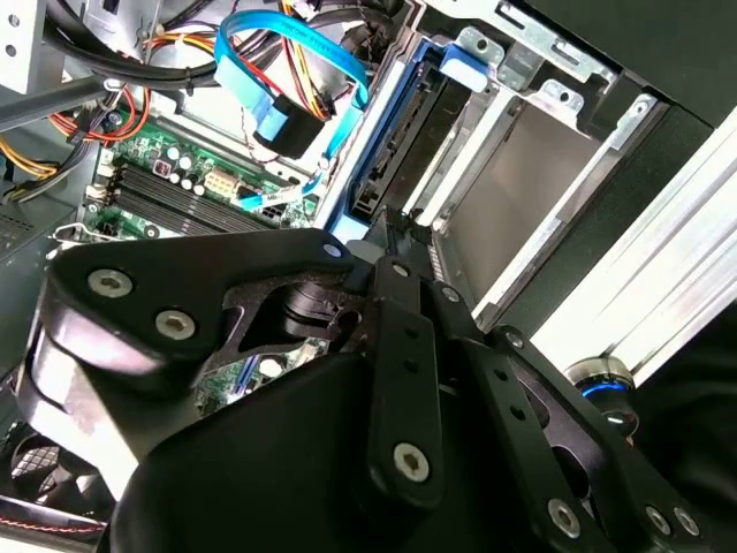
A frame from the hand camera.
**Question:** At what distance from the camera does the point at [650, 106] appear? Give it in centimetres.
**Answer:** 15.5

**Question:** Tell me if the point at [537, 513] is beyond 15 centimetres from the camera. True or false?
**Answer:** False

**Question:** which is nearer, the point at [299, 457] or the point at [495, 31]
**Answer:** point at [299, 457]

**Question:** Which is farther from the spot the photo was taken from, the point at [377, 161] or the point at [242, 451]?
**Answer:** point at [377, 161]

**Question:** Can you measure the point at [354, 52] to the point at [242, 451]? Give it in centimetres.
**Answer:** 26.3

